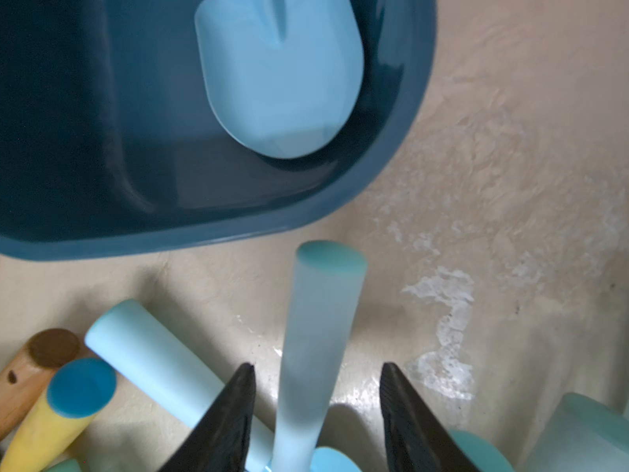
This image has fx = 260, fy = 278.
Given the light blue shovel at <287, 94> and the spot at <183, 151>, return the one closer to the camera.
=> light blue shovel at <287, 94>
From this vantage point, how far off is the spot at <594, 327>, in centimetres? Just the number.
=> 12.1
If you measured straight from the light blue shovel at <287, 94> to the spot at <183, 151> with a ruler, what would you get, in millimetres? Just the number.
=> 62
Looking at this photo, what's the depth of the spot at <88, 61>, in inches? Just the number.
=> 5.4
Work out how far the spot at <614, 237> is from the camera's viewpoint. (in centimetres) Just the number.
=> 11.9
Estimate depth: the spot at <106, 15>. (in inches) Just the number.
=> 5.5
